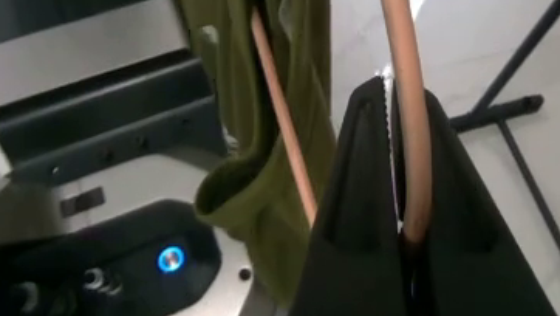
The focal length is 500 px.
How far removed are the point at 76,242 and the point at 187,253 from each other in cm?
6.9

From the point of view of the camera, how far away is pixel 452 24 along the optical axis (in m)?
1.27

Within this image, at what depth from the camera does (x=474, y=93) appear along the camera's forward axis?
1.20 m

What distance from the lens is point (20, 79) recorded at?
365 mm

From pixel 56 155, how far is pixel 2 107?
0.152 feet

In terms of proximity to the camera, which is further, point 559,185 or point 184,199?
point 559,185

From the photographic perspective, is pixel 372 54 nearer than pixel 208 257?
No

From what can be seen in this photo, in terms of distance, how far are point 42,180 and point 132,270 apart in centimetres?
9.1

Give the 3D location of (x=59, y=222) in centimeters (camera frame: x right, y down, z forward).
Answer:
(-13.9, 4.0, 34.5)

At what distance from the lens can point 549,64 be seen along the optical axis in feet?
4.03

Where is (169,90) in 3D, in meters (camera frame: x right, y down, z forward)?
(-0.079, -0.050, 0.376)

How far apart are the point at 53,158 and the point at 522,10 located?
1.30 metres

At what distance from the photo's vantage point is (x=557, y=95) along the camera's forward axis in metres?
1.20

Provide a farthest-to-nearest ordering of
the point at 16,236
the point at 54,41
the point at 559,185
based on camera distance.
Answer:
the point at 559,185
the point at 54,41
the point at 16,236

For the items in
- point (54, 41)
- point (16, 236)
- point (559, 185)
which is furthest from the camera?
point (559, 185)

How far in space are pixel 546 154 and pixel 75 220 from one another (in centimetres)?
111.2

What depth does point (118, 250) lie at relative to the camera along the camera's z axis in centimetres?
34.9

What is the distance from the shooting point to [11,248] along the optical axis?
32.3 centimetres

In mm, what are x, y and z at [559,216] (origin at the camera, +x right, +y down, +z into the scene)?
(640, 137, 1088)

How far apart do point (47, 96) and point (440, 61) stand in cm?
105.7

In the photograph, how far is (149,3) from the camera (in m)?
0.38

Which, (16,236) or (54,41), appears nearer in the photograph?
(16,236)

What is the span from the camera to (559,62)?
1230 mm
